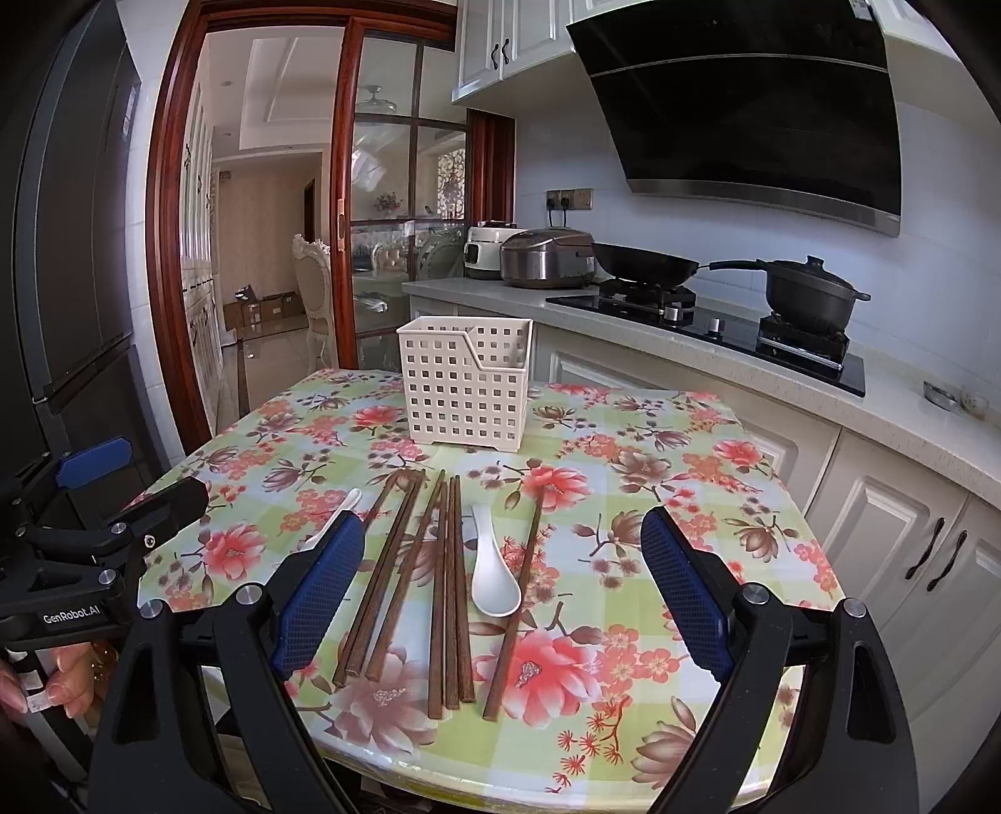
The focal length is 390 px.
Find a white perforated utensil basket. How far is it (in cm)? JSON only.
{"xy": [463, 365], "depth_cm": 42.9}
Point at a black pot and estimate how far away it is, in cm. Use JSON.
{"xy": [811, 298], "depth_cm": 57.0}
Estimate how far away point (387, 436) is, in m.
0.50
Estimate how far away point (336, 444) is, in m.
0.48
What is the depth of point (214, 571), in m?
0.26
